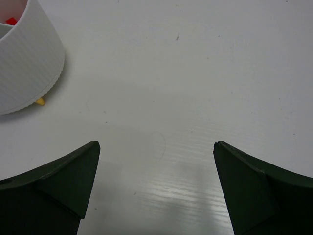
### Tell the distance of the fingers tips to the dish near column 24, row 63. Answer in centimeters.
15.8

